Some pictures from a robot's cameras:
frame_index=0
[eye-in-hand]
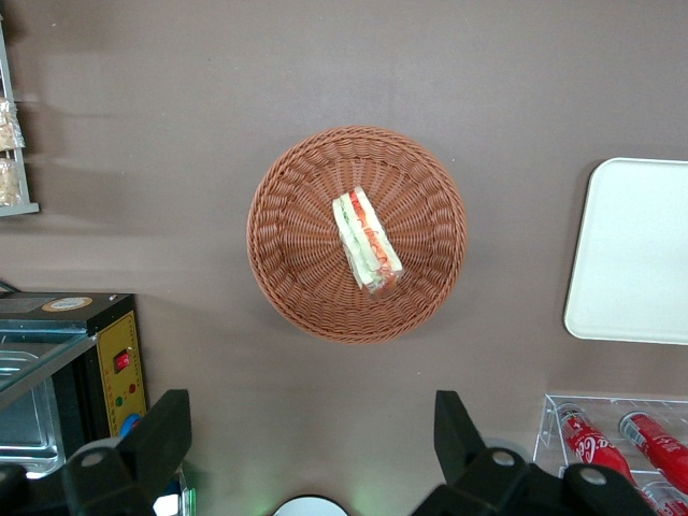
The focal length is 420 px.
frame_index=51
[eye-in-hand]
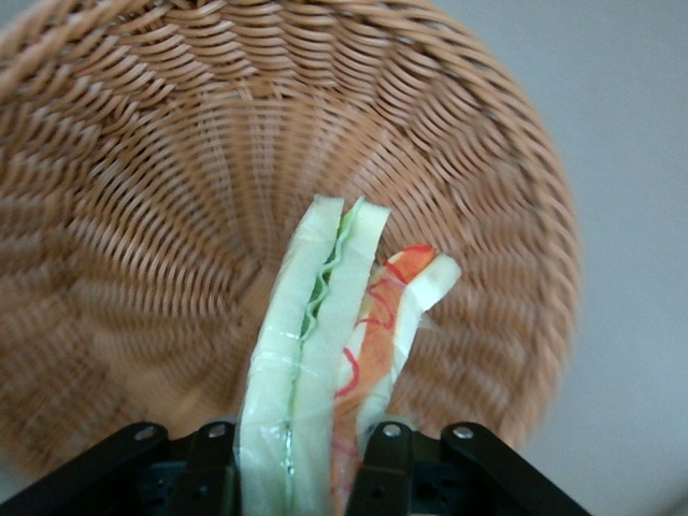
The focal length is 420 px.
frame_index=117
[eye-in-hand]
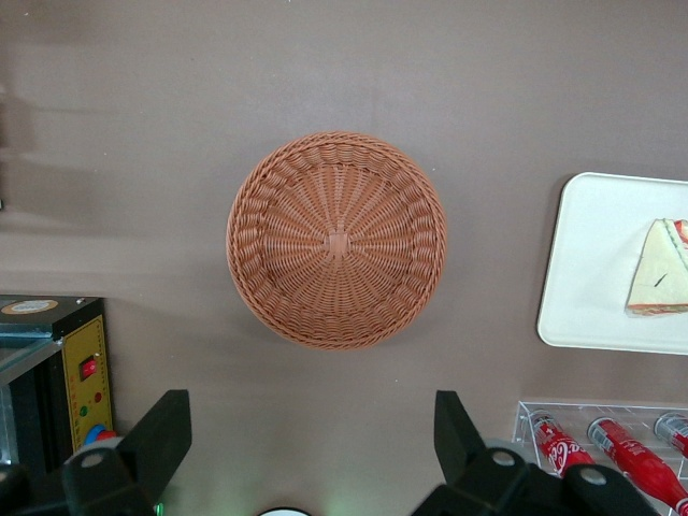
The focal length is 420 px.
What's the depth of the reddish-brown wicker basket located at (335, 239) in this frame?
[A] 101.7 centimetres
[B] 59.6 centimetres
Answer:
[B] 59.6 centimetres
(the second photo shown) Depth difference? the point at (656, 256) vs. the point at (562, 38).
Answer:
3.3 centimetres
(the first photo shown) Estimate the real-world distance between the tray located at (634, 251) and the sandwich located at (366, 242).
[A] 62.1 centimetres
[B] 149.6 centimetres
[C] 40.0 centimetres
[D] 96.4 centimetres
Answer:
[C] 40.0 centimetres
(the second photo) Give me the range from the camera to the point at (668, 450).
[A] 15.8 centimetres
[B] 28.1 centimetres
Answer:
[B] 28.1 centimetres
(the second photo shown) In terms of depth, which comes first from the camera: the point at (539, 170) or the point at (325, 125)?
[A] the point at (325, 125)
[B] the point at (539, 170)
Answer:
[B] the point at (539, 170)
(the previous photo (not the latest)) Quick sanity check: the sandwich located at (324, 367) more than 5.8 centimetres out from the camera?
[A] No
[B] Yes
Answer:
[B] Yes
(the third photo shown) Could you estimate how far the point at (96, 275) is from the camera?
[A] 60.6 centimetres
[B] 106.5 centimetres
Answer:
[A] 60.6 centimetres
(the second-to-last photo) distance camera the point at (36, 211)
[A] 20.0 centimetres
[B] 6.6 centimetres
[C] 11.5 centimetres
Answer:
[A] 20.0 centimetres
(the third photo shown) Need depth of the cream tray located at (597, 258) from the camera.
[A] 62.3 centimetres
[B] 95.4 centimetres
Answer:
[A] 62.3 centimetres
